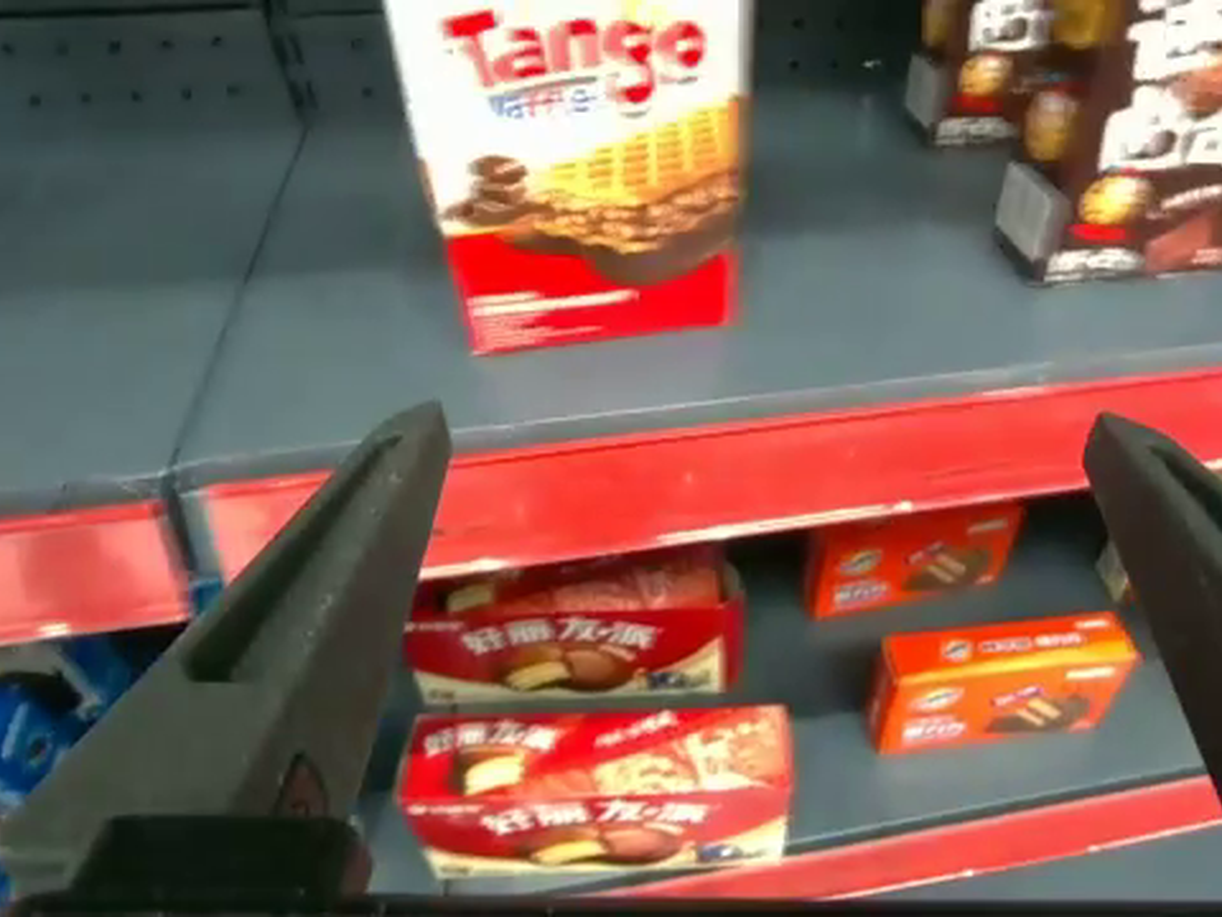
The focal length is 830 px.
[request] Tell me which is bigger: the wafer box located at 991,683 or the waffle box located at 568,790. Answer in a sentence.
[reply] Of the two objects, the wafer box located at 991,683 and the waffle box located at 568,790, the larger is the waffle box.
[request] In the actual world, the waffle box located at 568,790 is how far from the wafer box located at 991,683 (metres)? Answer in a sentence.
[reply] The estimated distance from the wafer box located at 991,683 to the waffle box located at 568,790 is 0.290 m.
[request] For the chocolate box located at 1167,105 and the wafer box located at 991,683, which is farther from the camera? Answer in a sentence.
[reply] When the chocolate box located at 1167,105 and the wafer box located at 991,683 are compared by camera distance, the farther is the wafer box.
